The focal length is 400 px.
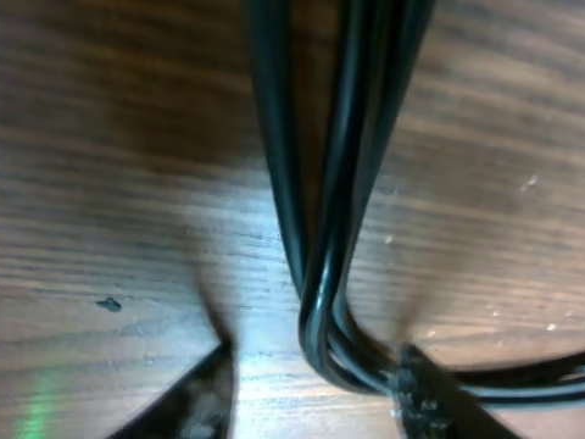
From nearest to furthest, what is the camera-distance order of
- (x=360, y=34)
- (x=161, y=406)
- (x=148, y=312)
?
(x=360, y=34) → (x=161, y=406) → (x=148, y=312)

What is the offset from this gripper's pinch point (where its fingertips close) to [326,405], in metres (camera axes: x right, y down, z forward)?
(0.005, 0.027, 0.033)

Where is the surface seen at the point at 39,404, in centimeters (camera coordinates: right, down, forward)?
(-7.2, 5.3, 11.7)

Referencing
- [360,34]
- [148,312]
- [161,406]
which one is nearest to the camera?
[360,34]

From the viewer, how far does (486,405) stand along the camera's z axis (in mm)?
121

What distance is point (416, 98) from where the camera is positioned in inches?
1.88

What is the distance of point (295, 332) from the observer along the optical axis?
3.58 inches

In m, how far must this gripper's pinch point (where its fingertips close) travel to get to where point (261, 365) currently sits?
0.016

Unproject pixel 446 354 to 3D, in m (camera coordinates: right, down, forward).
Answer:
(0.042, 0.036, 0.104)

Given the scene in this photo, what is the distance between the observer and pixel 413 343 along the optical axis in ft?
0.320

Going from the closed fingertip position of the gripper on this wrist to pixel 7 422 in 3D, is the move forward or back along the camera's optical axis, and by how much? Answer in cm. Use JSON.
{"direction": "forward", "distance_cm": 3.1}

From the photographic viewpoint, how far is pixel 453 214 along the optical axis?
6.3 centimetres

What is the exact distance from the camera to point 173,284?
7.5 cm

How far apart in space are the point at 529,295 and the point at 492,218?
0.032m

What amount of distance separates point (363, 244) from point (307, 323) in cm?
2.3

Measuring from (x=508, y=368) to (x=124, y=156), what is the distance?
0.391 feet

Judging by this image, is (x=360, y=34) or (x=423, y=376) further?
(x=423, y=376)

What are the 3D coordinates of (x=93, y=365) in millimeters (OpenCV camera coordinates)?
(-49, 36, 100)

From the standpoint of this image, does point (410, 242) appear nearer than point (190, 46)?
No

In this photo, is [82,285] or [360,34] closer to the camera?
[360,34]

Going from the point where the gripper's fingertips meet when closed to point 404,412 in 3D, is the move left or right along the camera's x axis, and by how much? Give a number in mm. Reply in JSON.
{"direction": "right", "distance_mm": 18}

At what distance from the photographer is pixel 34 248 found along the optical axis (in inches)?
2.66

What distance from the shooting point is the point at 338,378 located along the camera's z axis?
0.332ft

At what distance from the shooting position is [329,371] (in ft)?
0.317

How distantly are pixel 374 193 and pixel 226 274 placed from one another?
0.032 metres

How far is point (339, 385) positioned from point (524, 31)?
0.092 metres
